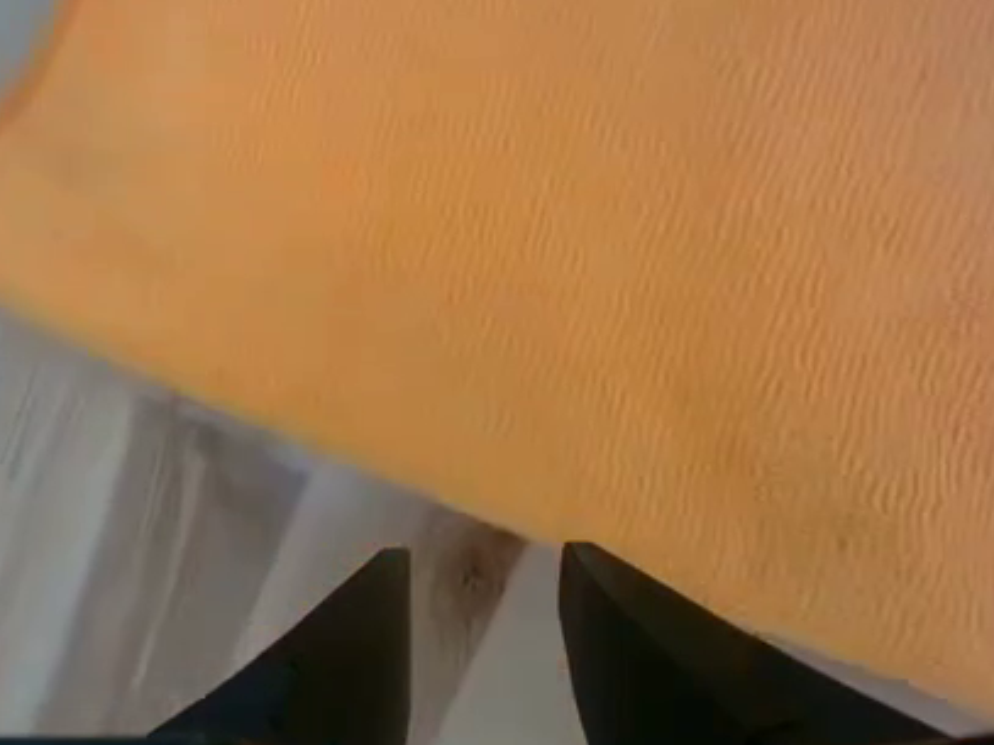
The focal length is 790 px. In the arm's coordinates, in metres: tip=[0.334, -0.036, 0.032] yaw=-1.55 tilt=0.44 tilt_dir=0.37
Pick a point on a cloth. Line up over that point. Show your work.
Cloth: at (697, 267)
Going straight down, the gripper lands at: (496, 557)
Gap right in the picture ≈ 0.036 m
Gap up in the picture ≈ 0.051 m
Picture right, in the arm's axes = (cos(yaw), sin(yaw)) = (cos(-1.55), sin(-1.55)) = (0.021, -1.000)
Picture up, in the arm's axes = (-sin(yaw), cos(yaw)) = (1.000, 0.021)
Move = gap right × picture right + gap up × picture up = 0.036 × (0.021, -1.000) + 0.051 × (1.000, 0.021) = (0.052, -0.035) m
Target = tip + move = (0.334, -0.036) + (0.052, -0.035) = (0.386, -0.071) m
Distance to move = √(0.052² + (-0.035)²) = 0.063 m
Lined up before moving (within 0.02 m)? 0.063 ≥ 0.02, so no
